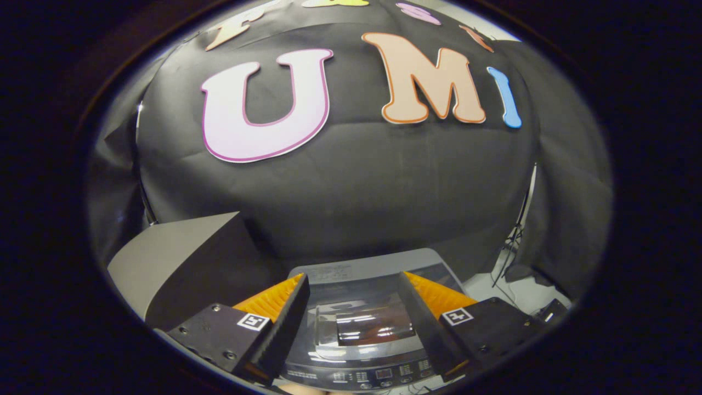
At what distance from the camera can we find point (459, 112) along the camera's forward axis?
0.333 metres

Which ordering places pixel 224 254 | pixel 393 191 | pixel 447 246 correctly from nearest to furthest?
pixel 224 254, pixel 393 191, pixel 447 246

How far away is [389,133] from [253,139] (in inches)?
10.26

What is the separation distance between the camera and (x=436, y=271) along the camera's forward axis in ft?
1.164

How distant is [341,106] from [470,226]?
0.533m

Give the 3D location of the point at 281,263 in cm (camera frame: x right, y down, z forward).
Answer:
(-18.0, 16.2, 39.0)

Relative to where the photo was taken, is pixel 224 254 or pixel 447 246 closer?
pixel 224 254

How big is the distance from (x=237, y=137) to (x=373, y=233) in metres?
0.373

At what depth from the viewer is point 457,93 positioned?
311 mm

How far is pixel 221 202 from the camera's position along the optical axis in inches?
11.72

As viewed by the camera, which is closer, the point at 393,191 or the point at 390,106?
the point at 390,106

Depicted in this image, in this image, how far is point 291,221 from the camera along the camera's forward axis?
13.84 inches

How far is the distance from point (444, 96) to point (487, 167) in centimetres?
26.9

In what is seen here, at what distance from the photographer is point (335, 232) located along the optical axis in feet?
1.265

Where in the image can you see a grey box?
(181, 263)

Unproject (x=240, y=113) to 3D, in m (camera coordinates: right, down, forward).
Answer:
(-0.219, -0.200, 0.248)

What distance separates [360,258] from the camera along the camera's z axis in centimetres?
43.0

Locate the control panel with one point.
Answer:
(378,376)

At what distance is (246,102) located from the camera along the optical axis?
0.244 meters
